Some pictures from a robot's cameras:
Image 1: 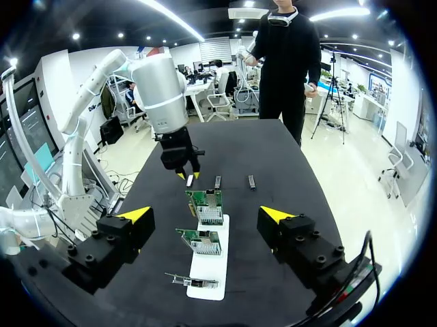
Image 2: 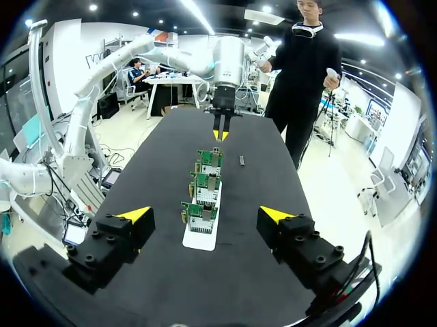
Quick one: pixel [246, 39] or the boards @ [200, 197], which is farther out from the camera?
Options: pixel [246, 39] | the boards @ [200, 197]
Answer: pixel [246, 39]
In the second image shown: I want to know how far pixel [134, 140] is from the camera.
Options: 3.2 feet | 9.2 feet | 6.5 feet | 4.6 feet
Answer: 6.5 feet
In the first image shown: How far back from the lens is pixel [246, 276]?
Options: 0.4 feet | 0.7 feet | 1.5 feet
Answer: 0.7 feet
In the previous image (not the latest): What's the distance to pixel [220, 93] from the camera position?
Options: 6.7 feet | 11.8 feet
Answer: 6.7 feet
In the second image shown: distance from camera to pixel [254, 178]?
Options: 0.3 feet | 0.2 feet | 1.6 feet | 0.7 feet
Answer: 1.6 feet
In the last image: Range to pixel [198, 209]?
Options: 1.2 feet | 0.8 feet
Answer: 0.8 feet
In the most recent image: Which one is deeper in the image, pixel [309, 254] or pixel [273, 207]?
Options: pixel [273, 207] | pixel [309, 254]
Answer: pixel [273, 207]
